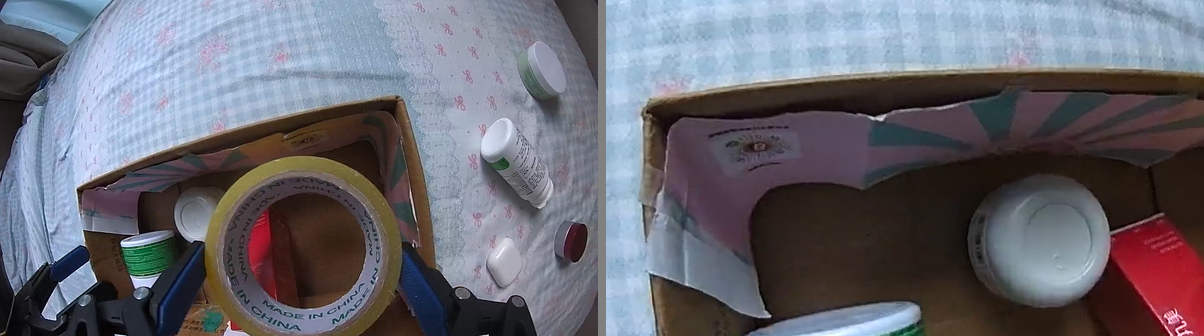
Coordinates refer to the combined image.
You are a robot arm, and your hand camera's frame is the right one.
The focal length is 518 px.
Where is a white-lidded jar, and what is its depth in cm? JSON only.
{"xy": [1040, 238], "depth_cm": 20.2}
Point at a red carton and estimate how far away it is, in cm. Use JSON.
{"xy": [1184, 322], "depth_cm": 20.4}
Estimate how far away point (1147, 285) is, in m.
0.214
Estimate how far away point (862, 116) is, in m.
0.146
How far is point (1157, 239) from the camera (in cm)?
22.6
